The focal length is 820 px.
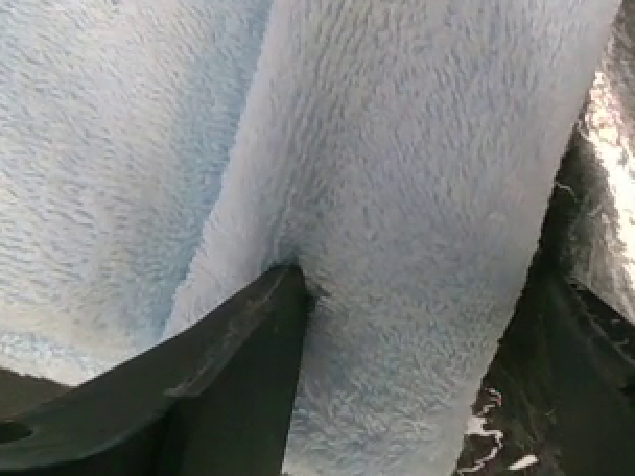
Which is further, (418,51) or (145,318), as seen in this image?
(145,318)

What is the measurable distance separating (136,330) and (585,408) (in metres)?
0.09

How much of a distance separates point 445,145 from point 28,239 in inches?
3.08

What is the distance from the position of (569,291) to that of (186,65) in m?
0.08

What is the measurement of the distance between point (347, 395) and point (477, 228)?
3.9 centimetres

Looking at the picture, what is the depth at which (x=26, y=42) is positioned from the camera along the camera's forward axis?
5.92 inches

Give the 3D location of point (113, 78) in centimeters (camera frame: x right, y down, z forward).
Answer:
(-3.6, -2.9, 14.9)

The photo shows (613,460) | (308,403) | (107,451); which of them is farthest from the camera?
(308,403)

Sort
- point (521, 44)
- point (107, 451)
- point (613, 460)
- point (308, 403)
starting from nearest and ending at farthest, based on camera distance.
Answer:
point (107, 451) < point (613, 460) < point (521, 44) < point (308, 403)

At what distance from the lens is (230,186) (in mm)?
151

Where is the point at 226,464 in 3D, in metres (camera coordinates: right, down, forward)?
(-0.011, 0.028, 0.104)

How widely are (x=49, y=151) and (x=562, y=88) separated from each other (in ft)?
0.30

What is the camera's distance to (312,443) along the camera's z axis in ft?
0.51

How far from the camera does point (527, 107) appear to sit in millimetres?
137

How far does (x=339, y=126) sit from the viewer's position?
140mm

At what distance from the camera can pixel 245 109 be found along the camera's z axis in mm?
147

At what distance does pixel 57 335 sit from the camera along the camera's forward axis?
162 millimetres

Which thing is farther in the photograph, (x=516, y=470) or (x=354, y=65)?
(x=516, y=470)

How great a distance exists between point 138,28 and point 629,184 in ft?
0.32

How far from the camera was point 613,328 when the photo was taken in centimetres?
11.1

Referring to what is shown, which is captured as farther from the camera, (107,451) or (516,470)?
(516,470)

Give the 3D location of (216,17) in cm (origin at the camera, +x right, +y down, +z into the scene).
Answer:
(-1.7, -3.9, 14.4)

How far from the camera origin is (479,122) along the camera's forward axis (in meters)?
0.14
